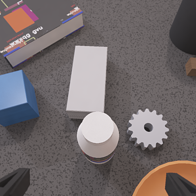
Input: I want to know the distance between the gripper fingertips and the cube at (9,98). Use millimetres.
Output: The gap between the jaw tips and the cube at (9,98) is about 183 millimetres.
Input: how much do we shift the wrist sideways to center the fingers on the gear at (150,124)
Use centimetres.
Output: Lining my fingers up with the gear at (150,124) takes a sideways move of 6.8 centimetres right.
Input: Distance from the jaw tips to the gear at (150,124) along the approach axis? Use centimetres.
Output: Along where the gripper points, the separation between its tips and the gear at (150,124) is 15.9 centimetres.
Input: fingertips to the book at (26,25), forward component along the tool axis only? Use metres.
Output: The book at (26,25) lies ahead of the gripper tips, along the gripper axis, by 0.241 metres.
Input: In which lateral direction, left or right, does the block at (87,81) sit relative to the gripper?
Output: In the photo, the block at (87,81) is found to the left of the gripper.
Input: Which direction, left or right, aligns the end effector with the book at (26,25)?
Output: In the photo, the book at (26,25) is found to the left of the gripper.
